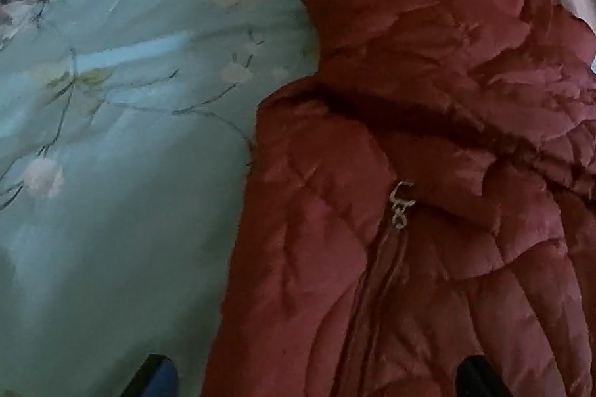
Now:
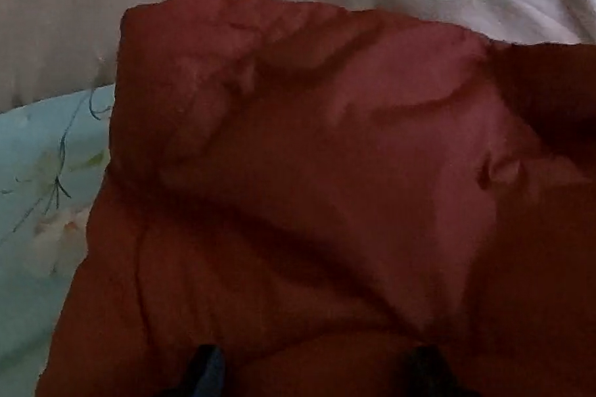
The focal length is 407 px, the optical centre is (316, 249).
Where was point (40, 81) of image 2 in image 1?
out of view
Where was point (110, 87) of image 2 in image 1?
out of view
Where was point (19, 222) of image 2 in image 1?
out of view
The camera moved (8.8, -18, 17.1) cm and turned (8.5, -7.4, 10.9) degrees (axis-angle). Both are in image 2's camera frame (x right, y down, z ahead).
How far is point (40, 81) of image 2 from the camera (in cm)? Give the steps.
Match in image 1: out of view, so can't triangulate
Depth by eye ≈ 27.5 cm
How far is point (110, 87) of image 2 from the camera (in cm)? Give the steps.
Match in image 1: out of view, so can't triangulate
Depth by eye ≈ 27.9 cm
